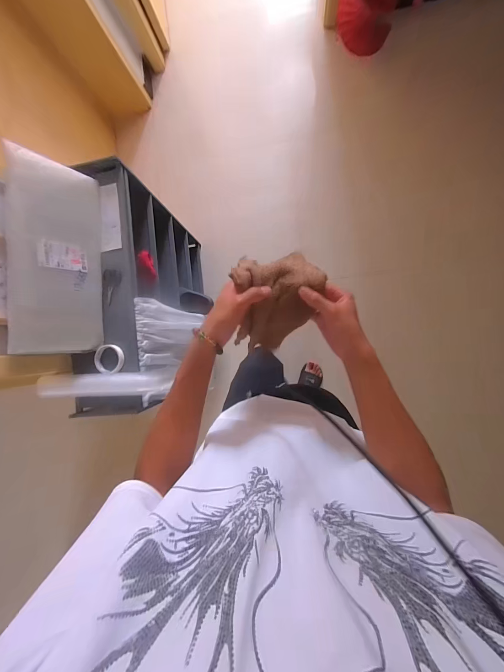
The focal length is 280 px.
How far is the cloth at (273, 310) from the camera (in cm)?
49.6
